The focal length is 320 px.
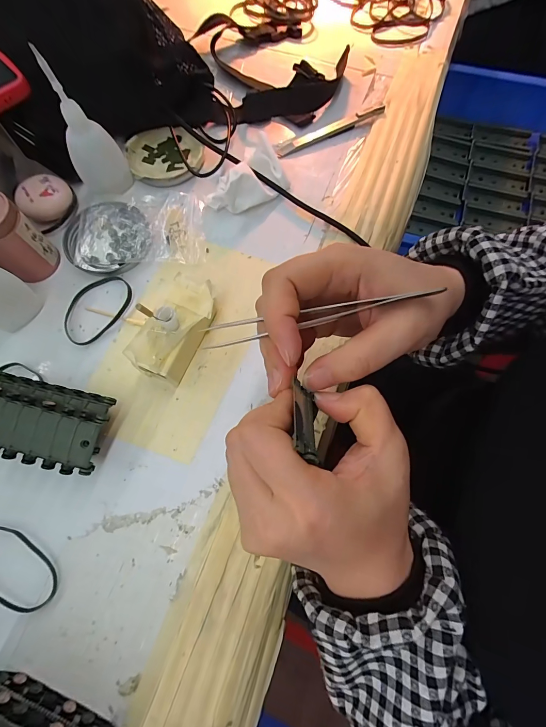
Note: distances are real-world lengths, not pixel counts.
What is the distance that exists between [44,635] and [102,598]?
0.138 feet

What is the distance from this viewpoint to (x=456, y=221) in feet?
1.676

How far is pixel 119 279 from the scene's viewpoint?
29.7cm

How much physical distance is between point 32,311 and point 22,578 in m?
0.209

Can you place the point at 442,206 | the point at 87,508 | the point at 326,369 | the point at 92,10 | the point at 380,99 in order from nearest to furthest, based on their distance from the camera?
the point at 326,369, the point at 87,508, the point at 92,10, the point at 380,99, the point at 442,206

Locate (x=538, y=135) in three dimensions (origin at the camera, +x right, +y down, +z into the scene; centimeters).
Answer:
(46.2, -39.7, 56.2)

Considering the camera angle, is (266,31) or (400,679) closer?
(400,679)

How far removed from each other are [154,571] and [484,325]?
277 millimetres

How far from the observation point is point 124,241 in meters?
0.306

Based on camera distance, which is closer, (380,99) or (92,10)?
(92,10)

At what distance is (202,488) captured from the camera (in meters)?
0.244

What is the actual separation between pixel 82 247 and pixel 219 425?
21.4 cm

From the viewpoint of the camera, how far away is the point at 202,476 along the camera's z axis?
0.247 m

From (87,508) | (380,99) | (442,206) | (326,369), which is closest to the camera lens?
(326,369)

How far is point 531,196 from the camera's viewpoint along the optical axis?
20.72 inches

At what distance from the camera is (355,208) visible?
315 millimetres

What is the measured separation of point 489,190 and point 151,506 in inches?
26.34

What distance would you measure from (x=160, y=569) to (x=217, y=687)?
0.077 metres

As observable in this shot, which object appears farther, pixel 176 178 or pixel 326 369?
pixel 176 178

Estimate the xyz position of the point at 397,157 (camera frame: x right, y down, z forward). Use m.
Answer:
(0.129, -0.213, 0.333)

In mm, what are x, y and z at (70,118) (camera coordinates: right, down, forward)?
(-167, -202, 265)

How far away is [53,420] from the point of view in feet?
0.739

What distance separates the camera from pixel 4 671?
205mm
